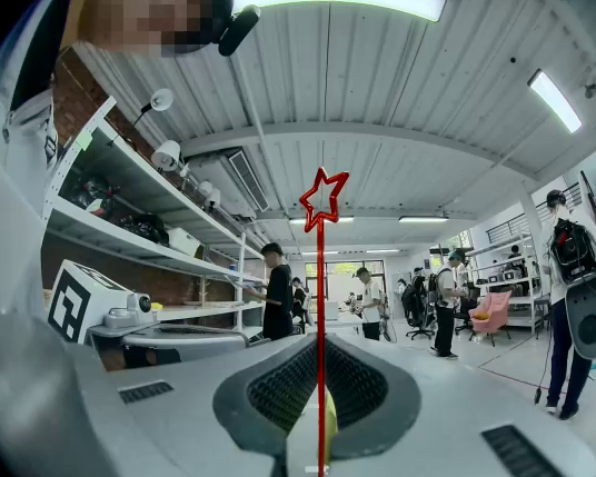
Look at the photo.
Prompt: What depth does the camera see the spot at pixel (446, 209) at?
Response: 3107mm

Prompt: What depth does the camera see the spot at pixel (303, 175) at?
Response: 2647mm

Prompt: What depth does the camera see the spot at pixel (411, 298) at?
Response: 3182mm

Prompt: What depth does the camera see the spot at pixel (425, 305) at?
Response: 3021mm

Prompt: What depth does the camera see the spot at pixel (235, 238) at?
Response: 2207mm

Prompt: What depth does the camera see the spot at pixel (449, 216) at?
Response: 3204mm

